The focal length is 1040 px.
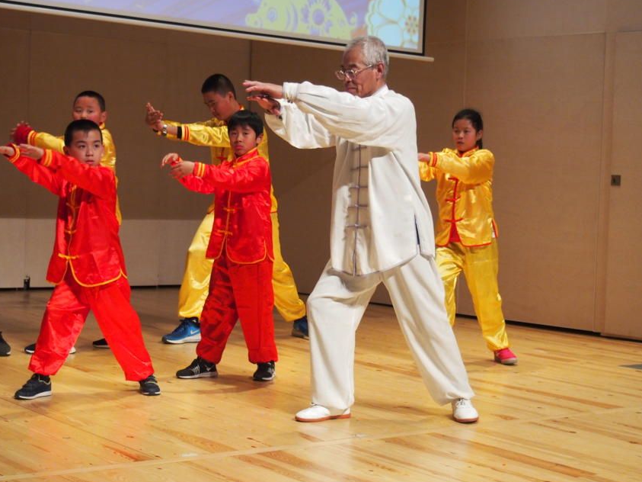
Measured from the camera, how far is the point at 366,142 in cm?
362

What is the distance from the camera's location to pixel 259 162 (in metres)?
4.45

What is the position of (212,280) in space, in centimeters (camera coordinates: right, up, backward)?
(-48, -17, -462)

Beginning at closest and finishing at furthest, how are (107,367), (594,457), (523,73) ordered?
(594,457)
(107,367)
(523,73)

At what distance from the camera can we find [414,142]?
385 centimetres

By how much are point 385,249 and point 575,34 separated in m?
3.72

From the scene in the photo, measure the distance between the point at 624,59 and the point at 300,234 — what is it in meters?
3.31

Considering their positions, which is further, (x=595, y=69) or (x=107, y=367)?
(x=595, y=69)

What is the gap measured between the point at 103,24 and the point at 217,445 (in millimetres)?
5724

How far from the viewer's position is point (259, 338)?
4550 mm

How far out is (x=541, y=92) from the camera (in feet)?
23.1

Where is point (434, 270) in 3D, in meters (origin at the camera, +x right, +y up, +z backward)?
(0.42, -0.11, -3.86)

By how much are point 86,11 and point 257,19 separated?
1016mm

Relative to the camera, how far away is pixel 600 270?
678 centimetres

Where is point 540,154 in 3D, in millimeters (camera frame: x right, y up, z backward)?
(1480, 583, -7053)

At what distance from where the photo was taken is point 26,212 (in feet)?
27.0

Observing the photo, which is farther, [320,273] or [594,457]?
[320,273]

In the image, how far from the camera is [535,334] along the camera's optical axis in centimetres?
675

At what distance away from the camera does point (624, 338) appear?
21.9 feet

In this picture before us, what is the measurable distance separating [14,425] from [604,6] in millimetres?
4739

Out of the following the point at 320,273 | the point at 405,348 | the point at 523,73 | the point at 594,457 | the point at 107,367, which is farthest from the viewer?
the point at 320,273

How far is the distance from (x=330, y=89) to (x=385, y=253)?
2.02ft

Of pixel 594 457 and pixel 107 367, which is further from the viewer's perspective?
pixel 107 367
